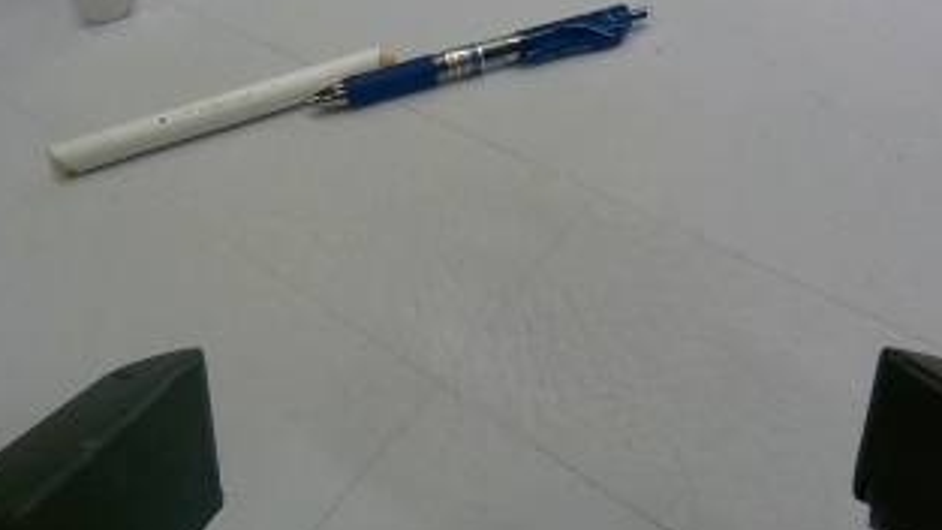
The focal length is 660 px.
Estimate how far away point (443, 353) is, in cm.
20.6
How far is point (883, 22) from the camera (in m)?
0.27
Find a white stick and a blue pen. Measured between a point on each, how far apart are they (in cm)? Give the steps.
White stick: pixel (278, 94), depth ≈ 27.6 cm
Blue pen: pixel (594, 31), depth ≈ 27.1 cm
Difference across the image ≈ 13.5 cm
Depth difference = 27.6 - 27.1 = 0.5 cm
Total distance = √(difference across the image² + depth difference²) = √(13.5² + 0.5²) = 13.5 cm
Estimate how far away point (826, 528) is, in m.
0.17
